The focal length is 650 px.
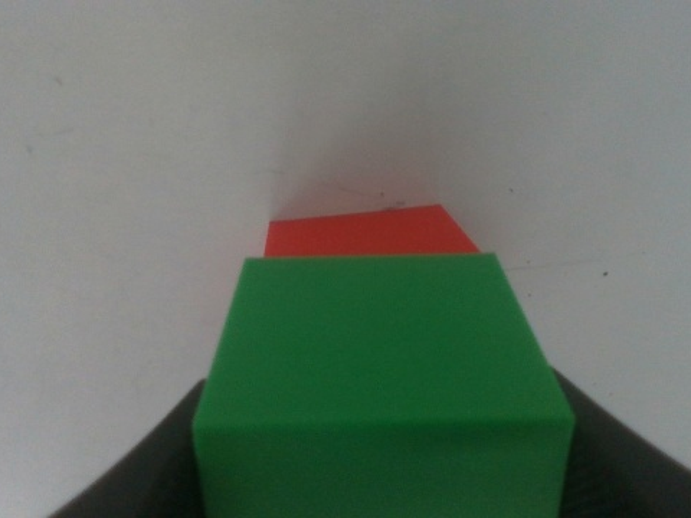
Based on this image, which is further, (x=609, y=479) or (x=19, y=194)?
(x=19, y=194)

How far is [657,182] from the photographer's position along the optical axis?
18.4 cm

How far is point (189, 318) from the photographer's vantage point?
0.184m

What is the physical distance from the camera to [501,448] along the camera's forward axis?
8.8 cm

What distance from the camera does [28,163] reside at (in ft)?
0.552

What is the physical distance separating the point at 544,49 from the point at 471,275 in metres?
0.078

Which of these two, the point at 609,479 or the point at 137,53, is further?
the point at 137,53

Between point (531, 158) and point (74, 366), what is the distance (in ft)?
0.458

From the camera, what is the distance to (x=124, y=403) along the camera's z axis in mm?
190

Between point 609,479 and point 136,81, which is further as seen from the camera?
point 136,81

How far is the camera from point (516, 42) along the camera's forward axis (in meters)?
0.170

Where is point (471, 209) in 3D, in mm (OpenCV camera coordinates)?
(35, -14, 181)

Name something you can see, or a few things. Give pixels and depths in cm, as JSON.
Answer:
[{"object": "green cube", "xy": [383, 382], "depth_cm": 9.5}, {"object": "red cube", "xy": [364, 232], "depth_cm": 17.2}]

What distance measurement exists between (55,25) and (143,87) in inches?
0.95

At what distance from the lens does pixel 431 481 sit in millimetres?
89

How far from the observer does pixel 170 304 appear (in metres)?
0.182

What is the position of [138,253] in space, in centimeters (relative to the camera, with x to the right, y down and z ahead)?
(-5.5, -0.1, 17.7)

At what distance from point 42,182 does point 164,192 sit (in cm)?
3.0
